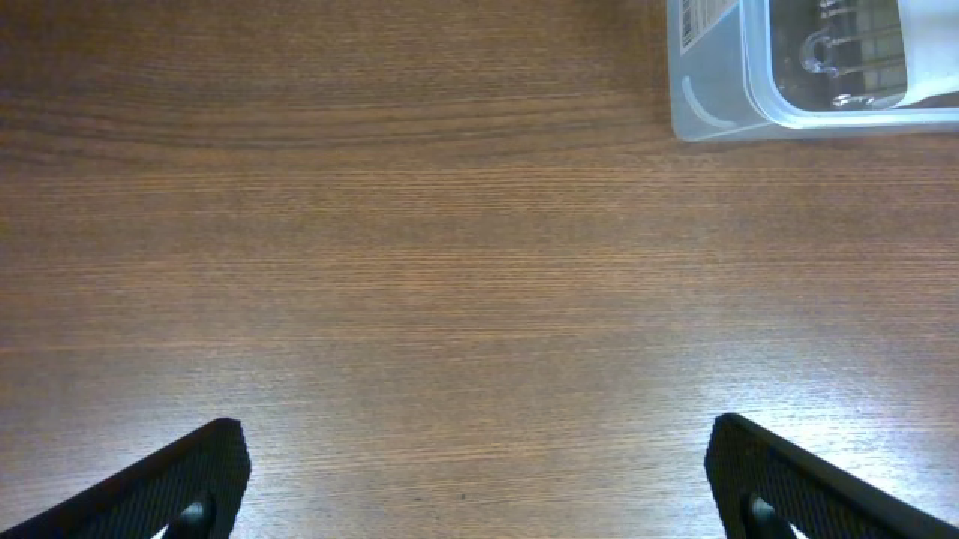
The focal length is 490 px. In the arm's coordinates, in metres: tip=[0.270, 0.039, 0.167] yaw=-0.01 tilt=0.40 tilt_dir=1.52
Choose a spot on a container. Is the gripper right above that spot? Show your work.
Container: pixel (794, 68)
Spot straight below the gripper: (473, 312)
Error right in the picture ~ 0.180 m
Error up in the picture ~ 0.139 m
Picture right, in the arm's axes = (cos(yaw), sin(yaw)) = (cos(-0.01), sin(-0.01)) = (1.000, -0.010)
Picture up, in the arm's axes = (-sin(yaw), cos(yaw)) = (0.010, 1.000)
Move = error right * picture right + error up * picture up = 0.180 * (1.000, -0.010) + 0.139 * (0.010, 1.000) = (0.181, 0.137) m
New position = tip + move = (0.270, 0.039) + (0.181, 0.137) = (0.451, 0.176) m
Length of the move = sqrt(0.181**2 + 0.137**2) = 0.227 m
Lined up (within 0.02 m)? 0.227 >= 0.02, so no
